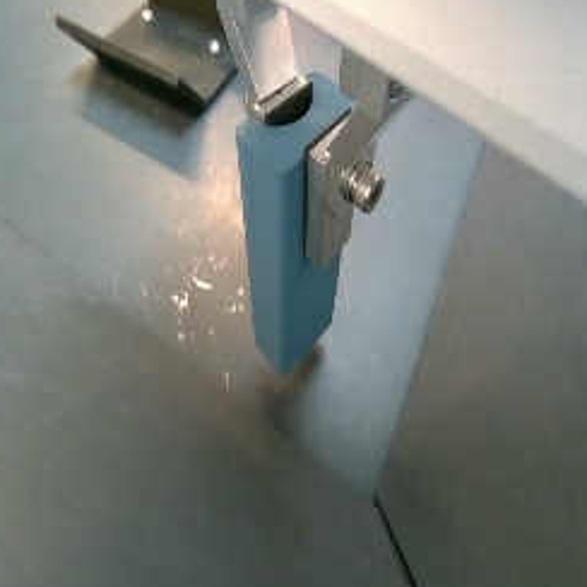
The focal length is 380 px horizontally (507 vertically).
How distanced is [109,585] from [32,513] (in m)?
0.028

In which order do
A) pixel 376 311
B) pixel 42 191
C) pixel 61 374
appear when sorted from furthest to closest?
pixel 42 191, pixel 376 311, pixel 61 374

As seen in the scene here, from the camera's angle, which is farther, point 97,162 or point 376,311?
point 97,162

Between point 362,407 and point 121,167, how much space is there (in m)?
0.213

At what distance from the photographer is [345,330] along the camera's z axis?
0.223 metres

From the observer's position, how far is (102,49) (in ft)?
0.916

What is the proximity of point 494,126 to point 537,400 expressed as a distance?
11.7 cm

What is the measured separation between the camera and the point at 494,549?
12.9 centimetres

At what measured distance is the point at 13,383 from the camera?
13.6 centimetres

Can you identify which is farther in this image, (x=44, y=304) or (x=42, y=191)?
(x=42, y=191)

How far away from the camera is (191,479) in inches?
5.40

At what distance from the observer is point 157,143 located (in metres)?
0.286

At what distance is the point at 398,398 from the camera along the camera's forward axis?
0.206 meters

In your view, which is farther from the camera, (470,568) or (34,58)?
(34,58)

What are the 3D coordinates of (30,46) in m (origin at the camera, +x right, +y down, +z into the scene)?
(-0.239, -0.168, 0.334)

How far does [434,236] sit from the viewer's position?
0.257 m

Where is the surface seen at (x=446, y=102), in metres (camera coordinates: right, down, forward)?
(0.027, -0.026, 0.068)

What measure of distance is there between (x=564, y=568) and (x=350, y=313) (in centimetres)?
13.5

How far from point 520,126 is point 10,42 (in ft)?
1.416

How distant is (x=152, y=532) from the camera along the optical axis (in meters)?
0.114

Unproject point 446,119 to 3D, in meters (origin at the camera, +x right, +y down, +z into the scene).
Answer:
(0.127, -0.109, 0.312)

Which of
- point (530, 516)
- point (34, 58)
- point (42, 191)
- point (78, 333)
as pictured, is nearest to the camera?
point (530, 516)

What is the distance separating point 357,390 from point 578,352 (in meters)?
0.100
